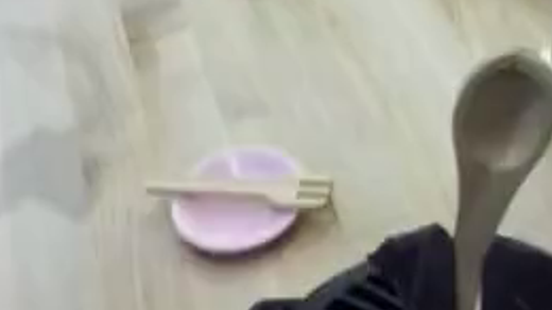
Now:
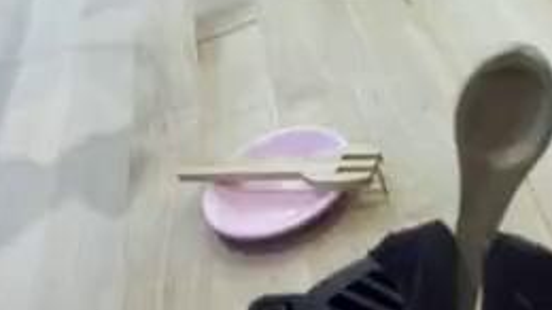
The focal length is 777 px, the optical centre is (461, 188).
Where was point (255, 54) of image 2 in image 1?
[191, 62]
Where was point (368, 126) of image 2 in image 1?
[313, 150]
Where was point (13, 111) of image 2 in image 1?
out of view
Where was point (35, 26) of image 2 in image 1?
out of view
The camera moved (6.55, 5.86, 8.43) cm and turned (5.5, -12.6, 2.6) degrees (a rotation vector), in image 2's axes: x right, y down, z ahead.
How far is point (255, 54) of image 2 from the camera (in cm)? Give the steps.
In image 1: (191, 62)
Lens distortion: small
Corrected for the turn = (191, 62) rotated by (-5.5, 12.6, -2.6) degrees = (370, 150)
Shift in x = 370 - 255 = 115 px
Pixels from centre = 370 - 461 = -91 px
Depth = (focal length * move right - pixels from centre * move ahead) / shift = (777 * 6.55 - (-91) * 8.43) / 115 = (5089.35 - (-767.13)) / 115 = 5856.48 / 115 = 50.9 cm
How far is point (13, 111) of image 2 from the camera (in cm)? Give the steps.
In image 1: out of view, so can't triangulate
Estimated depth ≈ 53.0 cm
